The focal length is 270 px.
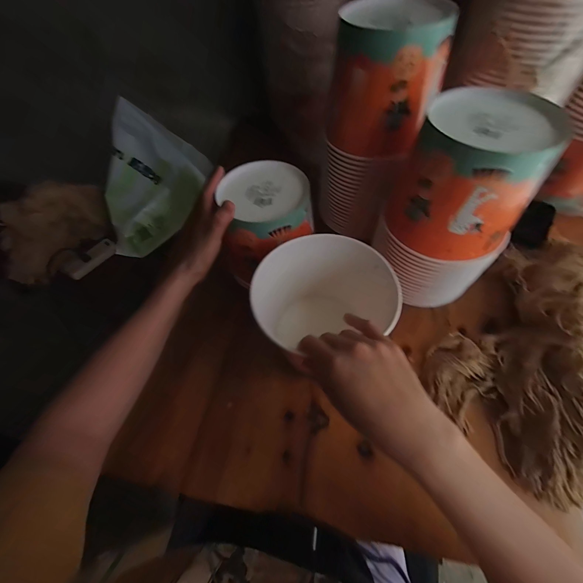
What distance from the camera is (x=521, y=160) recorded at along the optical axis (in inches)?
9.69

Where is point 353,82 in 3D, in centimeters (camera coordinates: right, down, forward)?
(7.5, -25.4, 33.0)

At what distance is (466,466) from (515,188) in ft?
0.84

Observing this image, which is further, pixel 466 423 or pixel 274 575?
pixel 466 423

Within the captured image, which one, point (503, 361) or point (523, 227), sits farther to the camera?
point (523, 227)

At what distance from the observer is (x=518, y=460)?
314 mm

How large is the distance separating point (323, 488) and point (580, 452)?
0.912 feet

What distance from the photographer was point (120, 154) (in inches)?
28.16

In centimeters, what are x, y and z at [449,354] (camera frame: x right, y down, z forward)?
(21.9, 8.7, 37.8)

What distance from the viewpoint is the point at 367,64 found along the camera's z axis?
30.5cm

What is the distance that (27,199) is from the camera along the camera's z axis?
69.5 cm

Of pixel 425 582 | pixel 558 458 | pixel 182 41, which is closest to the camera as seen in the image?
pixel 558 458

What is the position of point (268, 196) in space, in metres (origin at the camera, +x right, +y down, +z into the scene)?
(-0.033, -0.134, 0.384)

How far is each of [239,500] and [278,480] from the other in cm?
4.9

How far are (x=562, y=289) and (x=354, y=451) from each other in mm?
343

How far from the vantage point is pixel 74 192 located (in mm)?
779

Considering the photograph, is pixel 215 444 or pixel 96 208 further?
pixel 96 208

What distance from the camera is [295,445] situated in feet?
1.15

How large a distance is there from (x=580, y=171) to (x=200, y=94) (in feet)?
2.74

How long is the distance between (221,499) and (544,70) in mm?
654

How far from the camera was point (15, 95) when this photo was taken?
0.57m

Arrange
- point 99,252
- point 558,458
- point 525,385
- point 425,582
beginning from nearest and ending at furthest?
point 558,458
point 525,385
point 425,582
point 99,252

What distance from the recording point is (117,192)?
725 millimetres
